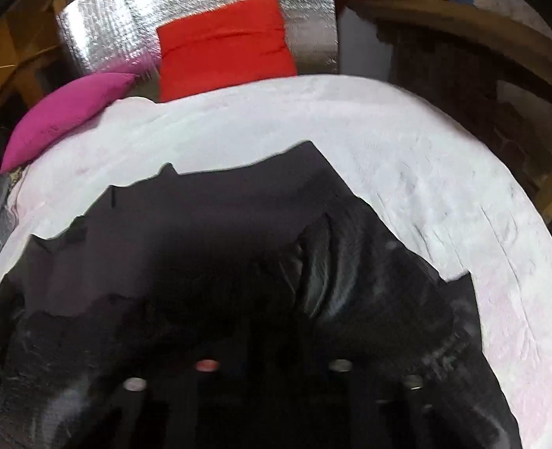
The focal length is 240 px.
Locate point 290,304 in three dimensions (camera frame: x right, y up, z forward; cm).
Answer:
(0.7, -4.1, 11.8)

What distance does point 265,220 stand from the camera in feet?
0.527

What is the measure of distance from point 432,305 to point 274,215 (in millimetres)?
116

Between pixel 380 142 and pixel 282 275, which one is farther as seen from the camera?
pixel 380 142

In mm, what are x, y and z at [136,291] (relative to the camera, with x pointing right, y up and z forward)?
(-95, -43, 139)

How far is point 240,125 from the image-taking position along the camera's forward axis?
0.326 m

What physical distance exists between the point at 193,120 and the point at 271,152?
0.685 feet

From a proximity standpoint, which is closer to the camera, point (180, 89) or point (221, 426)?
point (221, 426)

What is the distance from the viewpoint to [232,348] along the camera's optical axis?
3.04 inches

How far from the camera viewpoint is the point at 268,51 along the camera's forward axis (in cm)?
53.7

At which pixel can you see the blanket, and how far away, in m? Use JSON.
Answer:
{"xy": [423, 176], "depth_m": 0.216}

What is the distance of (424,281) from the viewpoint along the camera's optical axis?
120mm

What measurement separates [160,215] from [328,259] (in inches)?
5.34

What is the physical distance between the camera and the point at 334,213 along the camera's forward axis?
152 millimetres

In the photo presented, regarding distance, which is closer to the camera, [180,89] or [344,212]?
[344,212]

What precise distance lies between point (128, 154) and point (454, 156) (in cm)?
49.6

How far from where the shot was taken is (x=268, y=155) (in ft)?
0.849

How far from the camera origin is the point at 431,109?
1.134 feet
